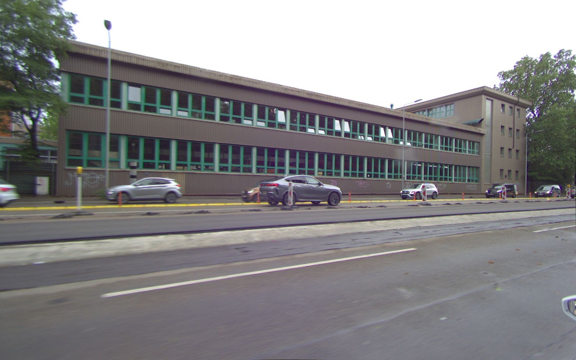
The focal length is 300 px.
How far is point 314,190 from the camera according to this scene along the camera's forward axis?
16121mm

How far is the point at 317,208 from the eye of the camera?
1244cm

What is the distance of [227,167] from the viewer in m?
26.7

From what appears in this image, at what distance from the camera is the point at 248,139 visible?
27518 millimetres

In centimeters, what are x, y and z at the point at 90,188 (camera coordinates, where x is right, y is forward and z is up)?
(-1443, 2138, -42)

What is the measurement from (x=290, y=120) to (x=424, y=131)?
72.0ft

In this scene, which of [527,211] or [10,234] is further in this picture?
[527,211]

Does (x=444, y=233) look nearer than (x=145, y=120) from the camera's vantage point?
Yes

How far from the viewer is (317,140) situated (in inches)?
1241

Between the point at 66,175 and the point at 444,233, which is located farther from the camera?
the point at 66,175

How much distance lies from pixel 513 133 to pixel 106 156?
64448 millimetres

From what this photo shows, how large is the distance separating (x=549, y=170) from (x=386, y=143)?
1825 inches

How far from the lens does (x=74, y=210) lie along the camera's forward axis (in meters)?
9.66

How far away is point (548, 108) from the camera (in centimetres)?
5058

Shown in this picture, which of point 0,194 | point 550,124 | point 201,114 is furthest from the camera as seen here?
point 550,124

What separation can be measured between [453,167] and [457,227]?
158ft

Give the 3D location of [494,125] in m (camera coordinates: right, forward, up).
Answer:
(35.18, 50.79, 9.35)

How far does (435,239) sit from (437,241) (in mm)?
290

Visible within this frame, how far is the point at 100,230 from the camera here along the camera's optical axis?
698 cm

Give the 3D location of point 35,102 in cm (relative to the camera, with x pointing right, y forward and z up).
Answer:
(-1739, 2014, 521)

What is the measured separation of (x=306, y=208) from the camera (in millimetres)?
12223

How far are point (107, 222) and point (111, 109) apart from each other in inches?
700

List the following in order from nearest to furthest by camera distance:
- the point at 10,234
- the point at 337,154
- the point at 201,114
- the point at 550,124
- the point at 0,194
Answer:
1. the point at 10,234
2. the point at 0,194
3. the point at 201,114
4. the point at 337,154
5. the point at 550,124
